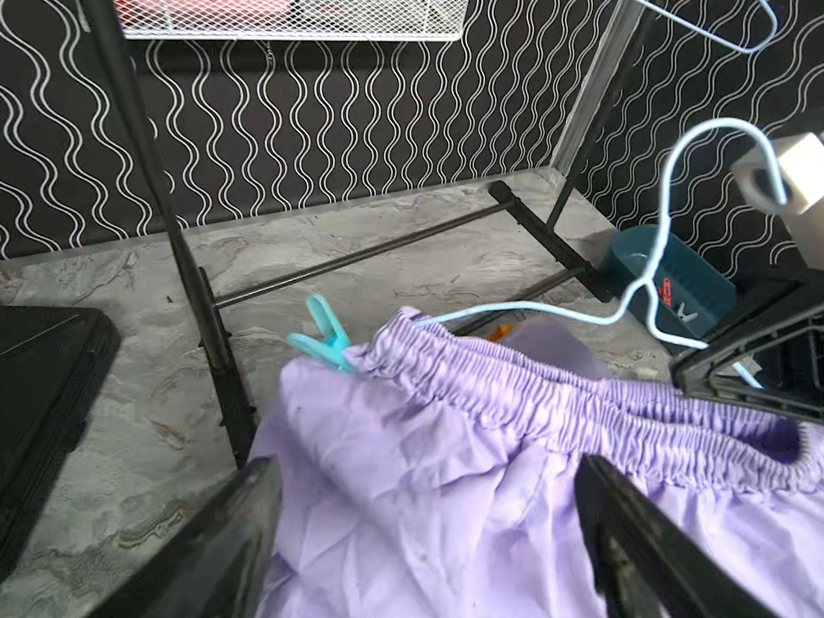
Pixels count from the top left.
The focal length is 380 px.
hand lateral shift for the lilac shorts at (x=427, y=451): left: 0.3 cm
forward distance from the jaw tips along the gripper's pointing direction to the lilac shorts at (x=427, y=451): 6.8 cm
